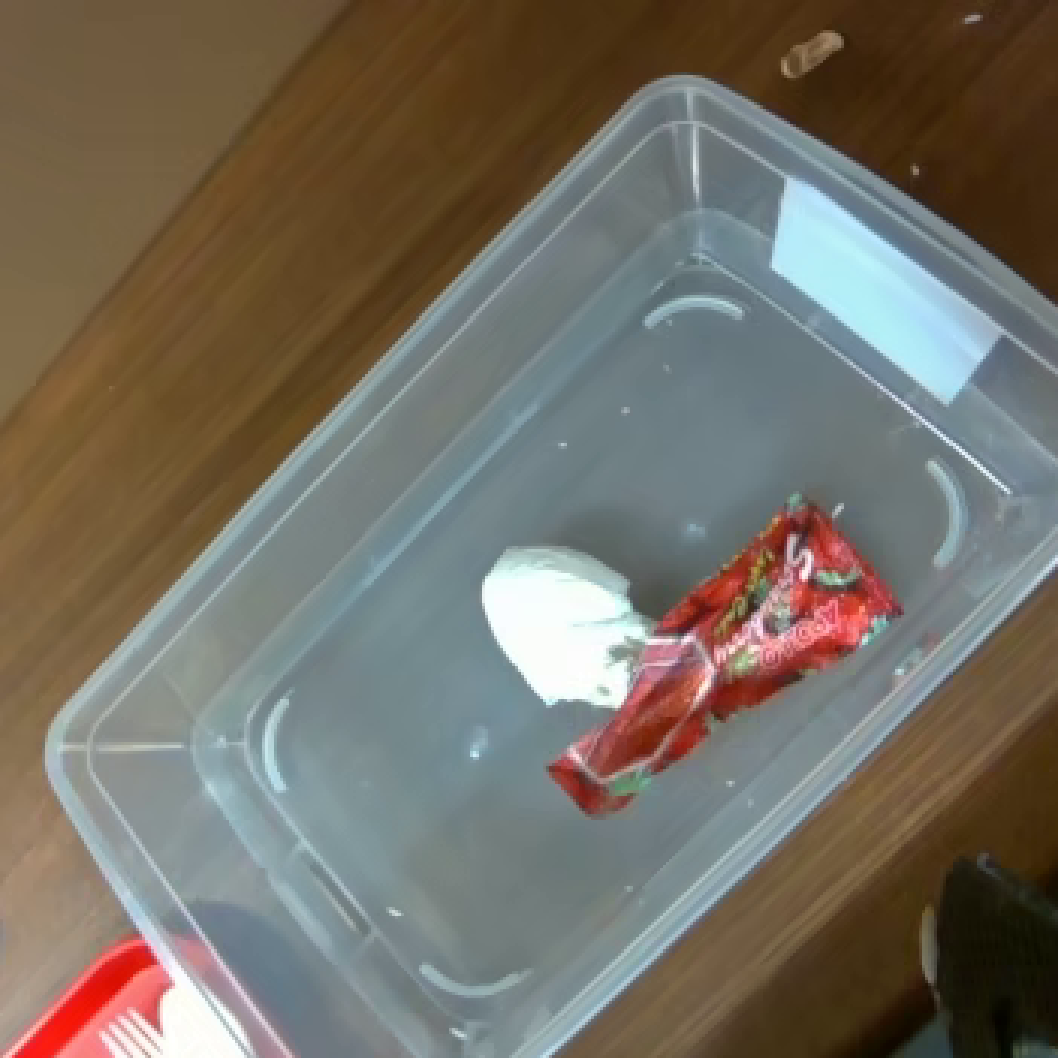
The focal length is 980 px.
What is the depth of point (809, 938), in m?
0.343
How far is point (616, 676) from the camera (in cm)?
35.4
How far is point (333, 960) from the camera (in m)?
0.389
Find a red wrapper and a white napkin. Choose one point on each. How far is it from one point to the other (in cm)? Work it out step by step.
Red wrapper: pixel (736, 646), depth ≈ 35.8 cm
White napkin: pixel (559, 628), depth ≈ 35.1 cm
Difference across the image ≈ 6.6 cm
Depth difference = 35.8 − 35.1 = 0.7 cm
Total distance = √(difference across the image² + depth difference²) = √(6.6² + 0.7²) = 6.6 cm
